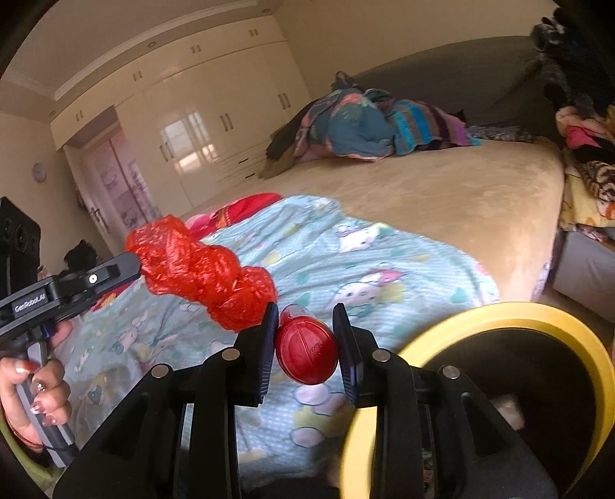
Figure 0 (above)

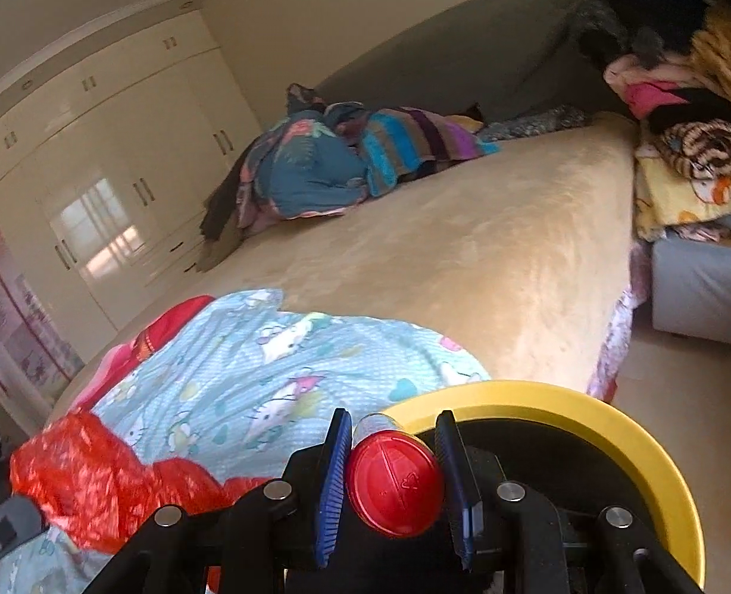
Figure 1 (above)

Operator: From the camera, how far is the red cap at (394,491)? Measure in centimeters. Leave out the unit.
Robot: 9.3
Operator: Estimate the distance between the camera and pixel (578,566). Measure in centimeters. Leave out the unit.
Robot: 5.5
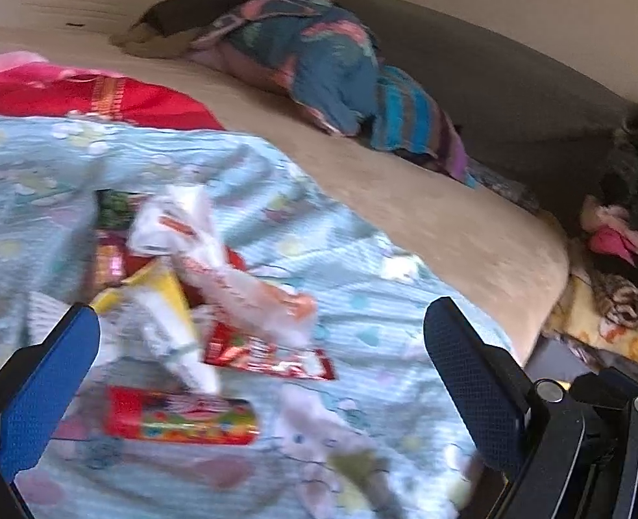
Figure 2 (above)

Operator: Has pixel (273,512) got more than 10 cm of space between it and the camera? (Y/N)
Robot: Y
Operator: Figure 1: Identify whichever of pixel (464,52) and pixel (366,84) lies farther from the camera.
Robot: pixel (366,84)
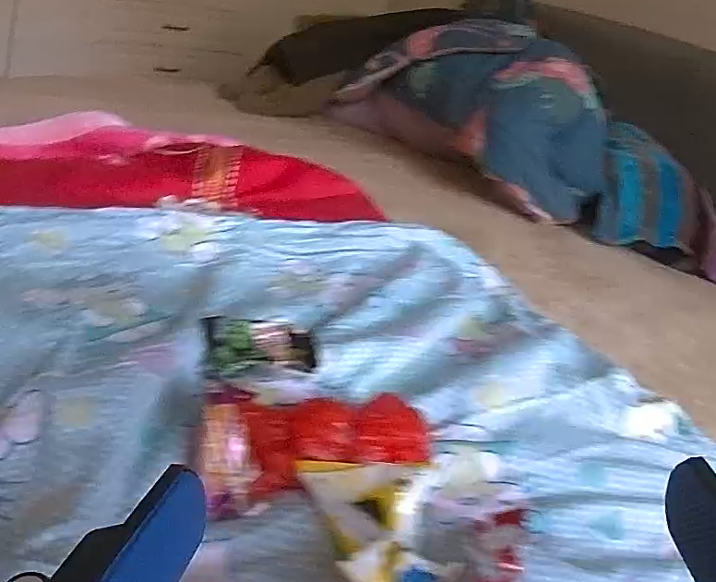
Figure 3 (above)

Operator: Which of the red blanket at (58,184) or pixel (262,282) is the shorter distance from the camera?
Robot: pixel (262,282)
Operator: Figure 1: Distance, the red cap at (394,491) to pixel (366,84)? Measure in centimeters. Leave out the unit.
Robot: 199.4
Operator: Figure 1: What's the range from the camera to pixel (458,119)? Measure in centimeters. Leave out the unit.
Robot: 133.0
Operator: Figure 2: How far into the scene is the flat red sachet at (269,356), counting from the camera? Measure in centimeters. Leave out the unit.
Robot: 26.5
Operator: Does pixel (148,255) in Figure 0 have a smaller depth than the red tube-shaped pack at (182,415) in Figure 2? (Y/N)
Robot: Y
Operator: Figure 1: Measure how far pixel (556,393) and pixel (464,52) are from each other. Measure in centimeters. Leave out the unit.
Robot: 150.9
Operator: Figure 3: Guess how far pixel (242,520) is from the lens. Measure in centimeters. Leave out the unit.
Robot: 27.8
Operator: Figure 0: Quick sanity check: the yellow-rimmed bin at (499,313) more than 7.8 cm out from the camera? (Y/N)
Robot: Y
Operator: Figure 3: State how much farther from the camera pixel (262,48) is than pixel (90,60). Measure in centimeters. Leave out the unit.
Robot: 44.5
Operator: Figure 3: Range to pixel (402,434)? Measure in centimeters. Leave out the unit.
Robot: 33.4
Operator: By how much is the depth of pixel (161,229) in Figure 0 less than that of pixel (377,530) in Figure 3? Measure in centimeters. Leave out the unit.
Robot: 10.2
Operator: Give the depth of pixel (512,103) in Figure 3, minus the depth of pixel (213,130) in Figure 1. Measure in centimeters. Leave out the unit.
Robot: -168.1
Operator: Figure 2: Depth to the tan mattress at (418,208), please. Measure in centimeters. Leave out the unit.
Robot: 84.9
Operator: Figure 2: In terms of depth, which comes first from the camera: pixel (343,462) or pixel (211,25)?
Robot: pixel (343,462)
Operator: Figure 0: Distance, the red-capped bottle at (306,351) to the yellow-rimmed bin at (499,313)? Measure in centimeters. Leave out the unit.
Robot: 20.9
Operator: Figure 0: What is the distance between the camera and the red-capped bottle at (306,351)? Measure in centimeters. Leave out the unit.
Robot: 9.5
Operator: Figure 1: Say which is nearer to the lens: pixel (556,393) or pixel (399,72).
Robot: pixel (556,393)
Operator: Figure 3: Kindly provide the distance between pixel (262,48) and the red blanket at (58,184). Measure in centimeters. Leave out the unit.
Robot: 238.9
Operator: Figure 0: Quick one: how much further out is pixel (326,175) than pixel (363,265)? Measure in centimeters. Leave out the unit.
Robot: 69.6
